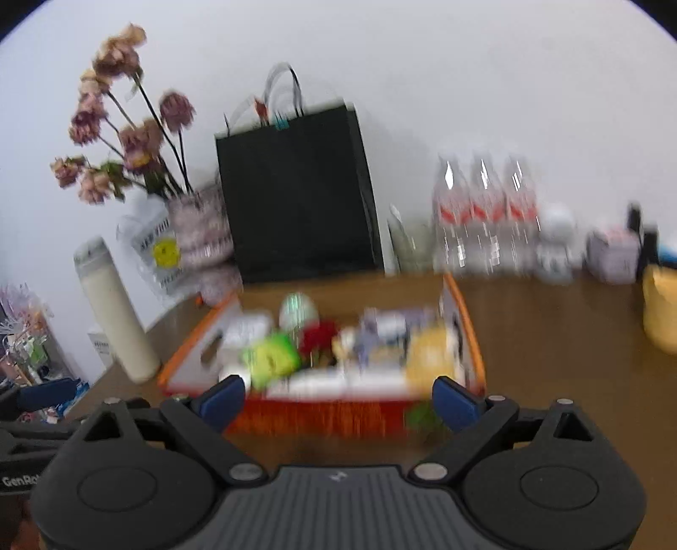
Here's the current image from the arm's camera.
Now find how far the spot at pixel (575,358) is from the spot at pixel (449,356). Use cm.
19.5
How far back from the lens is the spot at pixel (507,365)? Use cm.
33.9
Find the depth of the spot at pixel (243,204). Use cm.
52.0
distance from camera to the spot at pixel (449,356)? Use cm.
29.5
